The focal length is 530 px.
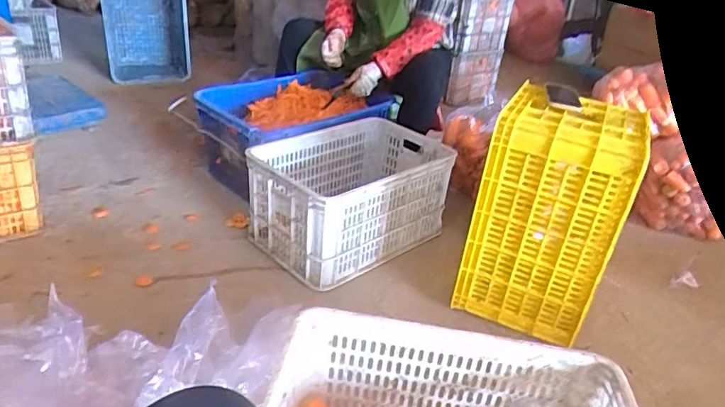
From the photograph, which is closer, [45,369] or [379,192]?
[45,369]

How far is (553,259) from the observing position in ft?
3.840

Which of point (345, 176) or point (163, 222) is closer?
point (163, 222)

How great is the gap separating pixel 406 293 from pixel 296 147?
0.510m

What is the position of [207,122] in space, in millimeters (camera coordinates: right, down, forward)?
(-492, -258, 1684)

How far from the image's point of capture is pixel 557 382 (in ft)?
2.908

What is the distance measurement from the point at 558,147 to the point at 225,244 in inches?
36.79

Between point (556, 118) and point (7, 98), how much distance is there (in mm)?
1324

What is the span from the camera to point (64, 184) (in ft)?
5.711

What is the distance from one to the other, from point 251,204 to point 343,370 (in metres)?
0.696

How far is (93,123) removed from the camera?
1.970 meters

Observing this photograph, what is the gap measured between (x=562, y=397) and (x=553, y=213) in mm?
386

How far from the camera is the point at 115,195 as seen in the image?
1.653m

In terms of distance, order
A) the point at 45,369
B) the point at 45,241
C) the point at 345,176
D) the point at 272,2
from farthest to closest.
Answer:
1. the point at 272,2
2. the point at 345,176
3. the point at 45,241
4. the point at 45,369

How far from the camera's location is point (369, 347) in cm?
89.8

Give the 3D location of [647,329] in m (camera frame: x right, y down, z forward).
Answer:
(0.748, 0.331, 1.393)

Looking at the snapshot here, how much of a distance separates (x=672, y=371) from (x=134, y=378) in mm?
1188

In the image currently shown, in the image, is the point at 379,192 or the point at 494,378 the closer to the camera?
the point at 494,378

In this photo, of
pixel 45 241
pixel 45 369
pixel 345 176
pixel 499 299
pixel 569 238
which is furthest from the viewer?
pixel 345 176

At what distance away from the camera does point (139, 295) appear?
1310 mm

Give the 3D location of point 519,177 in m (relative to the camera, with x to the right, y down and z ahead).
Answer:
(0.333, -0.055, 1.125)

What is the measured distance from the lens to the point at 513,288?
1.244 m

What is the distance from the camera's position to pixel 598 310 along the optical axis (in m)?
1.424
